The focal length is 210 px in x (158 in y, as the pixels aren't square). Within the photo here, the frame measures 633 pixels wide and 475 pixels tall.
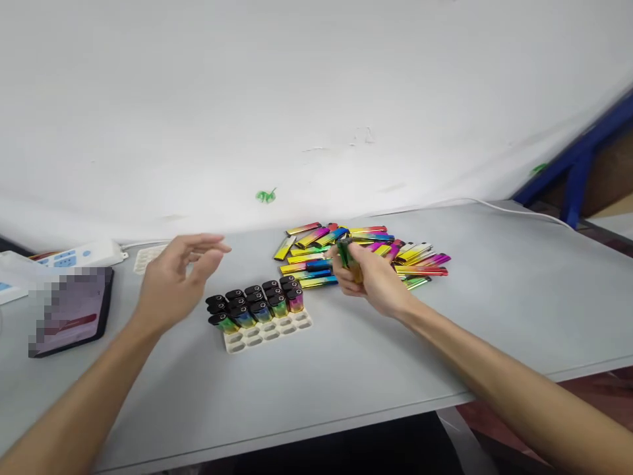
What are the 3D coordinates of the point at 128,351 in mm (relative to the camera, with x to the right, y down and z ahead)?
(-164, 132, 166)

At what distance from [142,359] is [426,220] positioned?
0.603 metres

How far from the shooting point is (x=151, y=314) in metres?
0.174

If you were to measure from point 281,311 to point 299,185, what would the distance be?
292mm

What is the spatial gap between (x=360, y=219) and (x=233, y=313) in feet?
1.375

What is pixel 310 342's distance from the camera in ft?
0.879

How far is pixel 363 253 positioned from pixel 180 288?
190 millimetres

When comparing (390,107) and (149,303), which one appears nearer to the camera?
(149,303)

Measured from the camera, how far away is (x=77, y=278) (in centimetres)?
31.8

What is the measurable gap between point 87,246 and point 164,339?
31.3cm

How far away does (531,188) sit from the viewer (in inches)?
22.94

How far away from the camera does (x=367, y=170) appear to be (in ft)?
1.346

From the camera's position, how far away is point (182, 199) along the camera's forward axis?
378 mm

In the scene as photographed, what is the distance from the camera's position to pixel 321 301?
1.067ft

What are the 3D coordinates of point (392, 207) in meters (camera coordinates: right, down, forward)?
(0.175, -0.093, 0.516)

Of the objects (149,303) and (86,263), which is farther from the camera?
(86,263)

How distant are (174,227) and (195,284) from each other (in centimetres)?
28.8

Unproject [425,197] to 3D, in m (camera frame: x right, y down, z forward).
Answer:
(0.246, -0.122, 0.511)

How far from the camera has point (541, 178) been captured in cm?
56.6

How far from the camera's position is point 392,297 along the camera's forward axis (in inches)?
8.92
